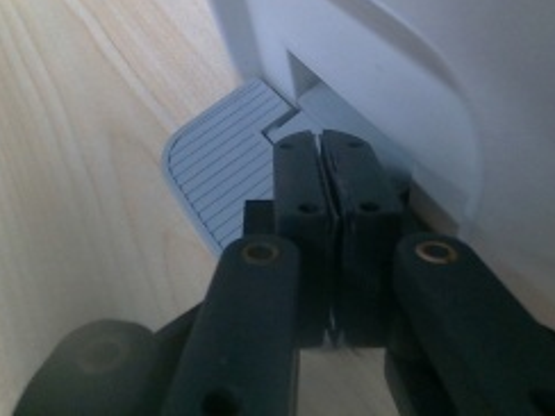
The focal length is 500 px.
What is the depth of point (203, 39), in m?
0.17
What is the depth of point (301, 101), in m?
0.13
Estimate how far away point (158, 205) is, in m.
0.14
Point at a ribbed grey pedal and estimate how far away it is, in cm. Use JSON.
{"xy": [217, 160], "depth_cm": 12.1}
